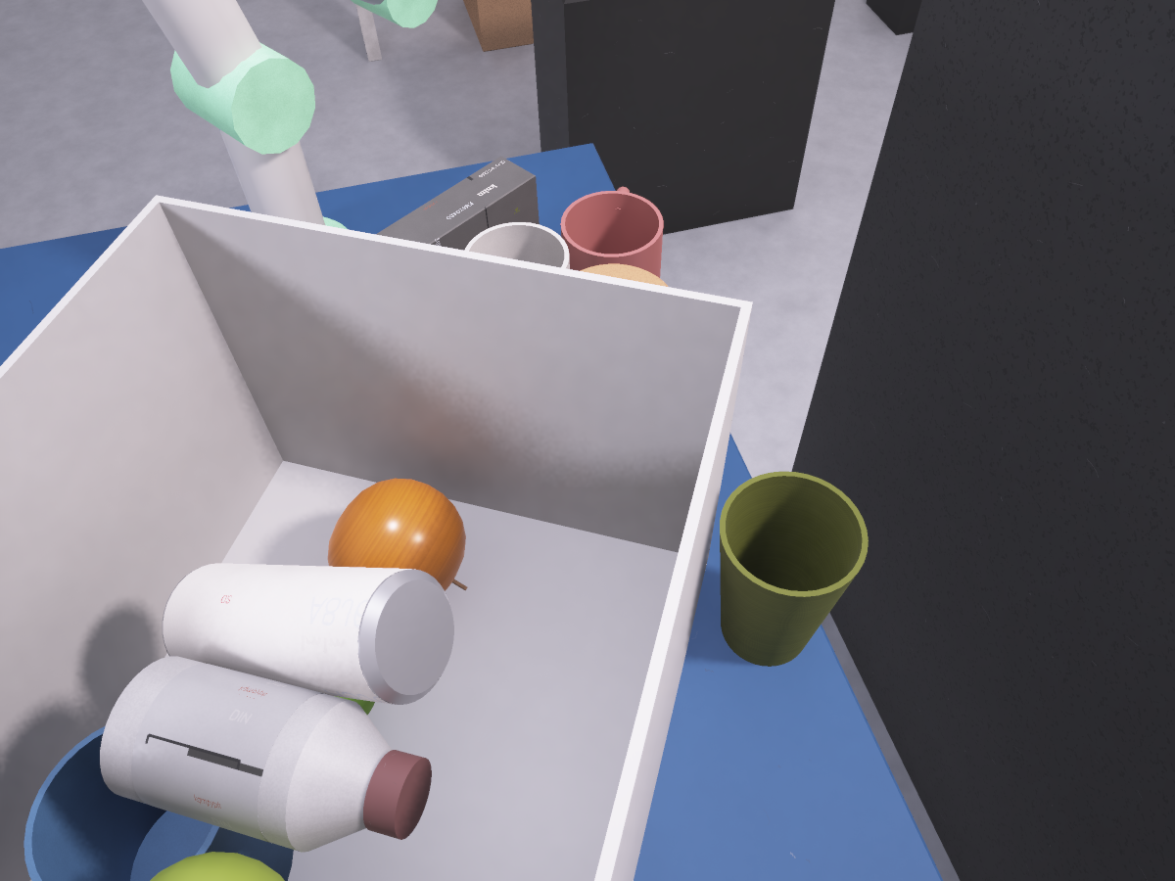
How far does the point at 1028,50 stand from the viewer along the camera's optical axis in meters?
0.716

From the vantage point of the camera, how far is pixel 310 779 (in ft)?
1.084

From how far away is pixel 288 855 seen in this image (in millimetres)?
458

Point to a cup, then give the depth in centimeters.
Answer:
(788, 553), 52.4 centimeters

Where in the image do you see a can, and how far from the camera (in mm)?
[316,626], 353 mm

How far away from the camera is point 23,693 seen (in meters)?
0.428

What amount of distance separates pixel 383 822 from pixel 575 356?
22.9 cm

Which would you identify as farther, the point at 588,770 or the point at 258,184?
the point at 258,184

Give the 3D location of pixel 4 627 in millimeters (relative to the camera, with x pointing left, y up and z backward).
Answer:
(264, -85, -409)

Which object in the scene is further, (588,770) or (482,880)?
(588,770)

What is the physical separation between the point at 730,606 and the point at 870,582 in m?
0.810

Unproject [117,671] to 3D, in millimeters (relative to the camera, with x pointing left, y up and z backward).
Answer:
(257, -126, -493)

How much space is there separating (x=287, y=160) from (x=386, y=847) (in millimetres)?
449

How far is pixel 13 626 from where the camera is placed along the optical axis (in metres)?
0.414

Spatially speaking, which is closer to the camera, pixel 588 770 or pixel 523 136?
pixel 588 770

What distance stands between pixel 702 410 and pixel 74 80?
254.9 cm

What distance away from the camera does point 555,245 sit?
601 mm

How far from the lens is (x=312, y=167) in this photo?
212.2 cm

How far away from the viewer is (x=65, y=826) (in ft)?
1.321
